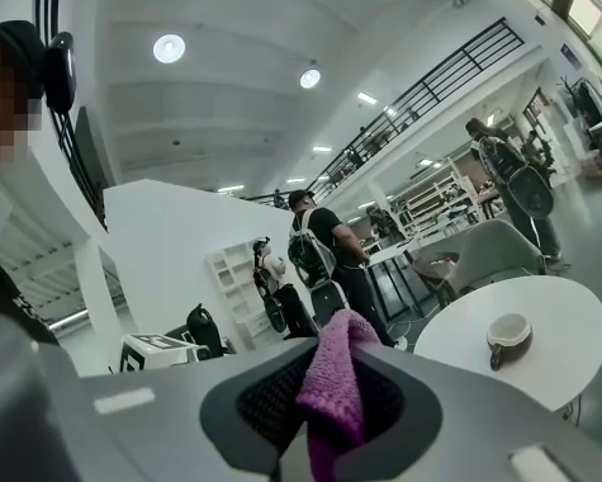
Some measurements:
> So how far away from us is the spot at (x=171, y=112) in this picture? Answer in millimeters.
3727 mm
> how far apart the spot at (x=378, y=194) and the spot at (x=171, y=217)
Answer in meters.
4.858 m
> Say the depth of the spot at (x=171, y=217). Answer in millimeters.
3021 mm
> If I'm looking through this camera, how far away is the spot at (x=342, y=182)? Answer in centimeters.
556.2 cm
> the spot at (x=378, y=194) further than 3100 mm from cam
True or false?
True
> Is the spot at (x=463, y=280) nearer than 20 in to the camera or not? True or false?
False
